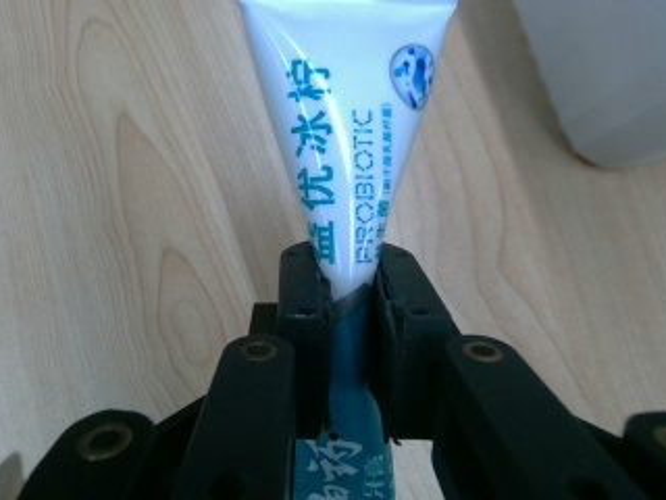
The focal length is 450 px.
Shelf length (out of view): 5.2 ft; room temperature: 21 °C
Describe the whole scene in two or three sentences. A black two-sided gripper reaches in from the bottom of the view and pinches a white and teal tube around its middle. The tube has teal Chinese characters, the word PROBIOTIC and a small blue oval picture on its white part. Behind it is a pale wood-grain surface, with part of a plain greyish-white object in the top right corner.
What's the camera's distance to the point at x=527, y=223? 0.184 m
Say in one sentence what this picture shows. A black gripper is squeezing a white and teal tube with Chinese writing on it, above a light wood-grain surface.
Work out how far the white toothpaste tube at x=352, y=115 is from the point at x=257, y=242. 0.102 m
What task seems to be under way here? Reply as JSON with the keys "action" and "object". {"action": "gripping", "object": "white and teal tube"}
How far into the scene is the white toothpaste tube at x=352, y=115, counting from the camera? 0.076 m
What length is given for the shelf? The shelf's length is given as 5.2 ft.
